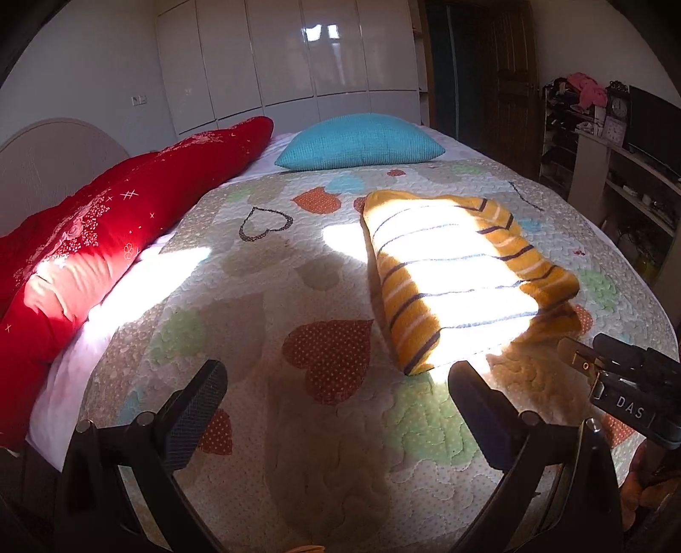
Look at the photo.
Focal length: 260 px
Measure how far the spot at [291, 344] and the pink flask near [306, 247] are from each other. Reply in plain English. I can't see the pink flask here.
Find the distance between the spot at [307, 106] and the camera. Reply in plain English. 1721mm or so.
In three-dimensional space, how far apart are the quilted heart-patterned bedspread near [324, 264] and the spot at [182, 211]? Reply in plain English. Straight line: 457mm.
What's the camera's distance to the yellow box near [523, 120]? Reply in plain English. I can't answer that: there isn't a yellow box in the photo.
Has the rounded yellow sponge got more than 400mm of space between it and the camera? I don't see the rounded yellow sponge anywhere in the frame.
